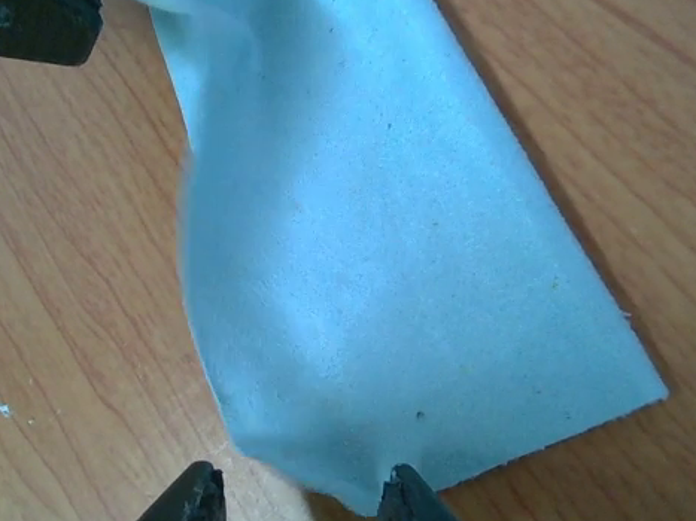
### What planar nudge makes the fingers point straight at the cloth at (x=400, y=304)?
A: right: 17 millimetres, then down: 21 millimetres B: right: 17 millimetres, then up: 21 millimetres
B

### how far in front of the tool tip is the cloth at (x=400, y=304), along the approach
24 millimetres.

